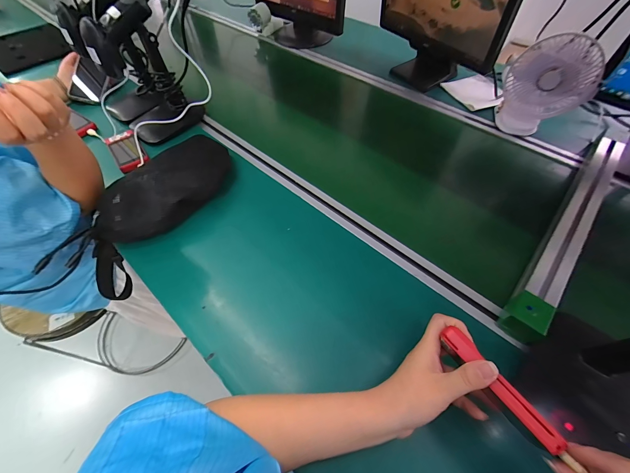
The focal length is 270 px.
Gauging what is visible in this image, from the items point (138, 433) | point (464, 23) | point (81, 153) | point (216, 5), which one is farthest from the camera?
point (216, 5)

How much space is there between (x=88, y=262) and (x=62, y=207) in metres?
0.21

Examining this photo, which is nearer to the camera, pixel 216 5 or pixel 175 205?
pixel 175 205

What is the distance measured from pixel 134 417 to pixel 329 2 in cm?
101.5

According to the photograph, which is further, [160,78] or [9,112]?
[160,78]

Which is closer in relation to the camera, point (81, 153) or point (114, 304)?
point (81, 153)

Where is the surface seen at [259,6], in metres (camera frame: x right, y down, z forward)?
(-0.180, -0.750, 0.887)

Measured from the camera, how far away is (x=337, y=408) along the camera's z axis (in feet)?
0.94

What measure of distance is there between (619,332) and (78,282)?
101.4 cm

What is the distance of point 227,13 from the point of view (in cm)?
141.1

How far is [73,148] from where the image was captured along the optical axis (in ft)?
1.33

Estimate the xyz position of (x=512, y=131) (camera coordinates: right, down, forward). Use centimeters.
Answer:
(46.7, -24.9, 64.4)

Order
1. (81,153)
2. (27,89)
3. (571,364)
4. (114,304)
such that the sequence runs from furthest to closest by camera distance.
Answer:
(114,304), (81,153), (571,364), (27,89)

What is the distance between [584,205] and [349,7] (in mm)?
1047

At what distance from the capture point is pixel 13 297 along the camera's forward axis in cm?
54.3

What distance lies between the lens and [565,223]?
0.44 meters

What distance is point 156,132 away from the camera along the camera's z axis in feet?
2.14

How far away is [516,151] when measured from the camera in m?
0.61

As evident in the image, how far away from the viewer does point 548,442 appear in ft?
0.72

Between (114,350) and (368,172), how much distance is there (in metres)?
1.24

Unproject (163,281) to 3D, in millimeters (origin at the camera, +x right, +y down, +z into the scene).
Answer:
(-241, 72, 433)

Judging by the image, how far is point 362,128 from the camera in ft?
3.28

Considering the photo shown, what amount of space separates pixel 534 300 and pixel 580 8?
22.39 inches
